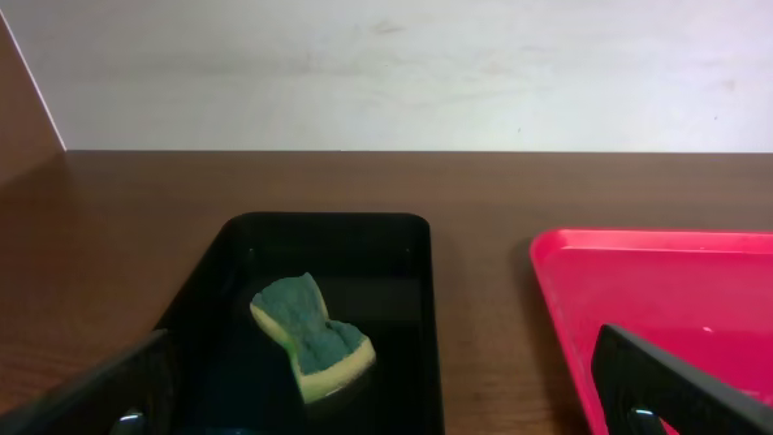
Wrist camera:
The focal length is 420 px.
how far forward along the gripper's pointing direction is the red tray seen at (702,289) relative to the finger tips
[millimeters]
215 mm.

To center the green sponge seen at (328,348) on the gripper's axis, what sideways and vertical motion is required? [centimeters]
Left: 3.8 cm; down: 13.2 cm.

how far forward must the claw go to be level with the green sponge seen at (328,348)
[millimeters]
132 mm.

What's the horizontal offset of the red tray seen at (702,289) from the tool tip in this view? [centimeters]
Right: 26.6 cm.

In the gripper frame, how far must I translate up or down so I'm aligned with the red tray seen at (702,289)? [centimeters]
Down: 15.1 cm.

